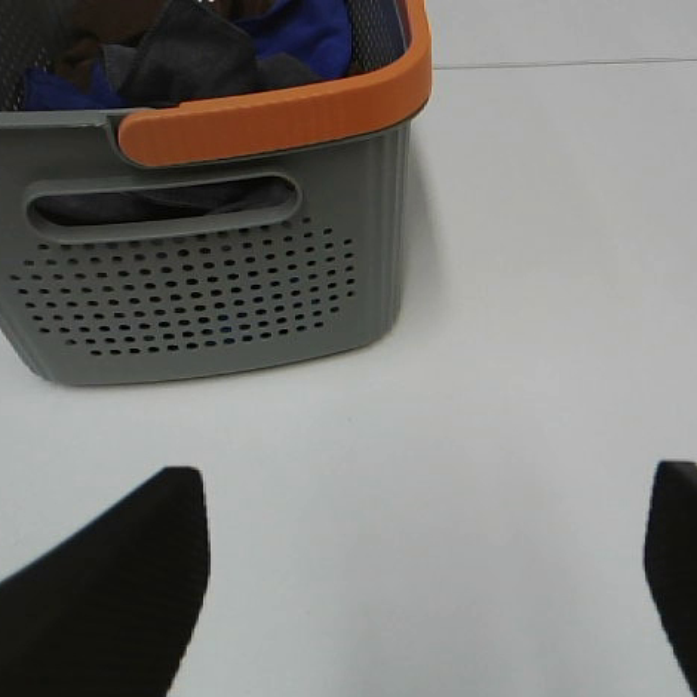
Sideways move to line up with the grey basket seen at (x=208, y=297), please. 111 mm to the left, approximately.
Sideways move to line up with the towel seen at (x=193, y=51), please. 134 mm to the left, approximately.
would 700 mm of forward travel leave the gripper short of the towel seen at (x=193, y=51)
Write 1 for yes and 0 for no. 0
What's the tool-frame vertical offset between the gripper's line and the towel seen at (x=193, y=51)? Should be 68 mm up.
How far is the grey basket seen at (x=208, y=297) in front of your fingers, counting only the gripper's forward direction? Around 267 mm to go.
